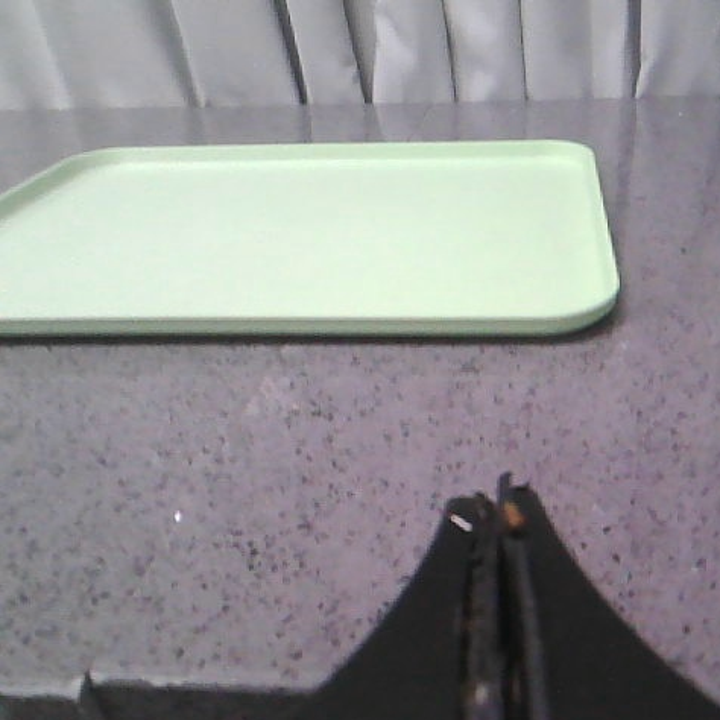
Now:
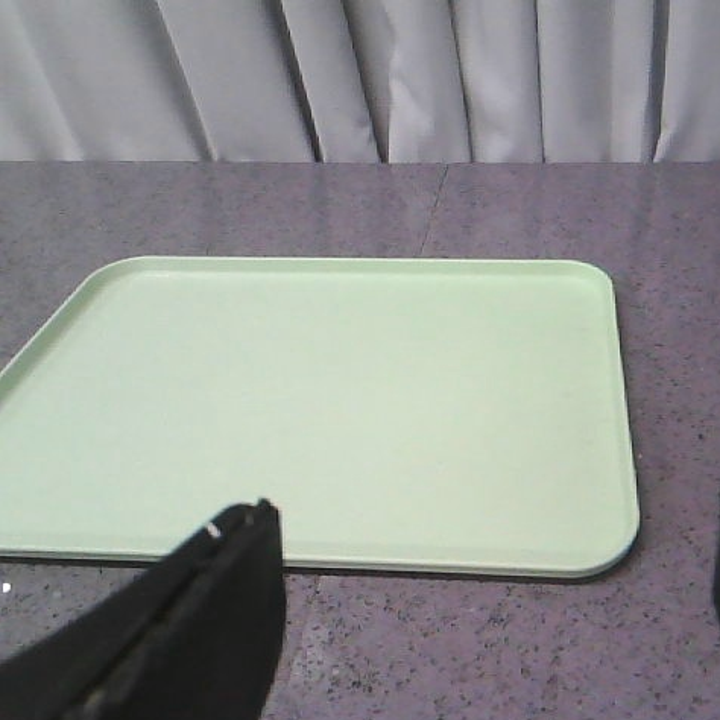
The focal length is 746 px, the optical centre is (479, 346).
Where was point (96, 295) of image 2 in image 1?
[71, 178]
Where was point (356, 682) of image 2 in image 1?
[316, 413]
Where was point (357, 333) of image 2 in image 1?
[334, 194]
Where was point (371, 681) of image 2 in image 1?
[332, 411]
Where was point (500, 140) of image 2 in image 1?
[483, 75]
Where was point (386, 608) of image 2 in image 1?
[353, 364]
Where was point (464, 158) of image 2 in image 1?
[447, 97]
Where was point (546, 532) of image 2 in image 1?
[522, 310]
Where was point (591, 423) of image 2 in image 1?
[571, 243]
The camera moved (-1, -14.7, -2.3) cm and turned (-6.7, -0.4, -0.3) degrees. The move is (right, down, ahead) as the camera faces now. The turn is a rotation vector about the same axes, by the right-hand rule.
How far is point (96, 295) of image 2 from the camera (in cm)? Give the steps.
Match in image 1: (71, 178)
Lens distortion: small
Without the rotation = (71, 178) rotated by (6.7, 0.4, 0.3) degrees = (65, 82)
Shift in y = 82 − 295 = -213 px
Pixels from centre = 82 − 346 = -264 px
Depth = (focal length × move down − pixels from centre × move ahead) ÷ shift = (746 × (-14.7) − (-264) × (-2.3)) ÷ (-213) = (-10966.2 − 607.2) ÷ (-213) = -11573.4 ÷ (-213) = 54.3 cm
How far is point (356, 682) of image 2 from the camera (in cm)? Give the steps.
Match in image 1: (316, 413)
Lens distortion: small
Without the rotation = (316, 413) rotated by (6.7, 0.4, 0.3) degrees = (322, 325)
Shift in y = 325 − 682 = -357 px
Pixels from centre = 325 − 346 = -21 px
Depth = (focal length × move down − pixels from centre × move ahead) ÷ shift = (746 × (-14.7) − (-21) × (-2.3)) ÷ (-357) = (-10966.2 − 48.3) ÷ (-357) = -11014.5 ÷ (-357) = 30.9 cm
